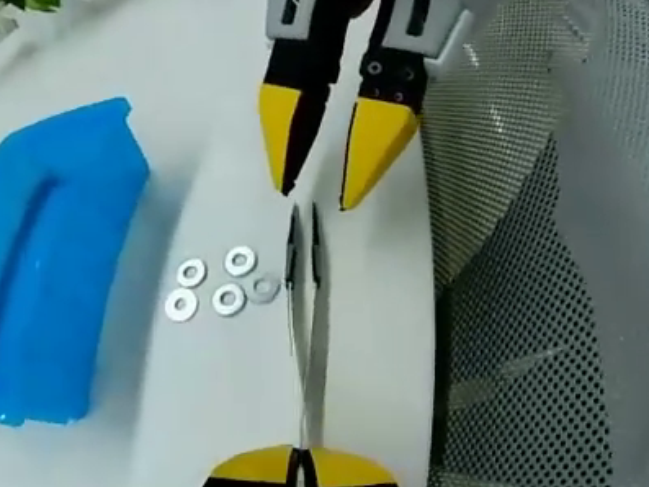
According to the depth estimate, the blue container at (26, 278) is 6 in from the camera.
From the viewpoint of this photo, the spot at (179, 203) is 7 in away.
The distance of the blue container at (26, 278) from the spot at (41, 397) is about 4 in.
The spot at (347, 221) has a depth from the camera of 7 in.
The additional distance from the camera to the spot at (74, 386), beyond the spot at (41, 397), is 1 in.
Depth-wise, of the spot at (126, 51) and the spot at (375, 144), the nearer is the spot at (375, 144).
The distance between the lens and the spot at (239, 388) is 5 in.
